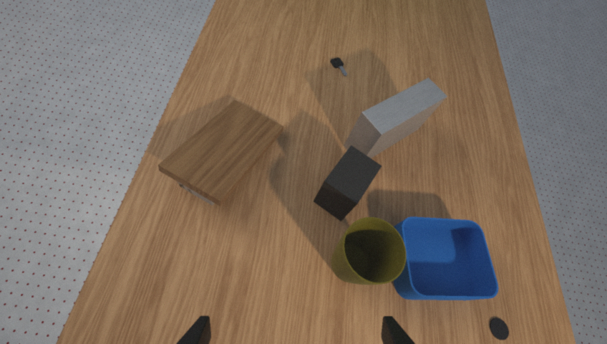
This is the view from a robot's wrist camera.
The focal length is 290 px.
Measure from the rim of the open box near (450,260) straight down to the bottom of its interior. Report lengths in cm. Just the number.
3.6
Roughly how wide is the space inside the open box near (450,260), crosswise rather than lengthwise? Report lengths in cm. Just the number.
8.2
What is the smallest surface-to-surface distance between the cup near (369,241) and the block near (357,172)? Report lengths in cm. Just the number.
2.1
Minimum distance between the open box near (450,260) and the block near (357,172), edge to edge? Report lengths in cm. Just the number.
5.6
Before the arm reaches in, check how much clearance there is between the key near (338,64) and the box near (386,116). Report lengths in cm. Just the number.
10.2
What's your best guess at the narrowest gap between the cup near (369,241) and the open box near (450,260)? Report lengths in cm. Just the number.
2.6
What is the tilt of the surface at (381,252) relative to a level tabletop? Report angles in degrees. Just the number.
83
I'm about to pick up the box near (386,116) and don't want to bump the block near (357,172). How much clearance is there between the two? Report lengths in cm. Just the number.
2.6
